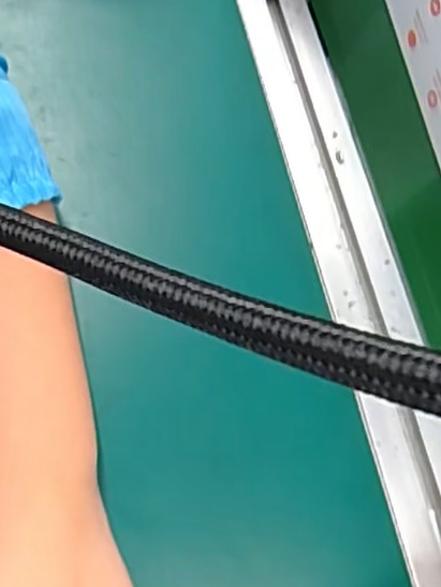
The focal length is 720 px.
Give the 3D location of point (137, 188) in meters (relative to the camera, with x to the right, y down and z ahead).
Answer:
(-0.043, -0.055, 0.368)

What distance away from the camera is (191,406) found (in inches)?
13.97

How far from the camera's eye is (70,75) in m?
0.371

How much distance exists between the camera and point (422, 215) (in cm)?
44.1

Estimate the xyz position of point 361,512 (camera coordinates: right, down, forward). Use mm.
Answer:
(64, 98, 354)

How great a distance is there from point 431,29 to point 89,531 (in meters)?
0.297

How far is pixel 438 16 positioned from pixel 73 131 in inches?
7.95

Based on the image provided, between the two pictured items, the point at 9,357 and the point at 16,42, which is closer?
the point at 9,357

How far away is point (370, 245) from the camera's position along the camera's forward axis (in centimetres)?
38.0

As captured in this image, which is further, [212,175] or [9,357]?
[212,175]

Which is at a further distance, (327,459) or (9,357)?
(327,459)

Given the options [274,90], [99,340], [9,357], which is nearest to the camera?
[9,357]

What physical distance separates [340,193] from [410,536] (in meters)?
0.167

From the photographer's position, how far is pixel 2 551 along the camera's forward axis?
0.902 ft

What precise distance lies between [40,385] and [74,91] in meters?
0.162

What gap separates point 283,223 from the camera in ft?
1.233

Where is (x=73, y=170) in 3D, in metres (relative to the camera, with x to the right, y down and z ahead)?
(-0.077, -0.064, 0.365)

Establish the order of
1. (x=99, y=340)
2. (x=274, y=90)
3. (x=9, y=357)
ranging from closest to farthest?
(x=9, y=357), (x=99, y=340), (x=274, y=90)

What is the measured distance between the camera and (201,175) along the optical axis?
374 mm

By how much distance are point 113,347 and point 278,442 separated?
0.296 ft

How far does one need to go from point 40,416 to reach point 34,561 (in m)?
0.052

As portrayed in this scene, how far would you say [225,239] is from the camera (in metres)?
0.369

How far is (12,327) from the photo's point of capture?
0.291 meters
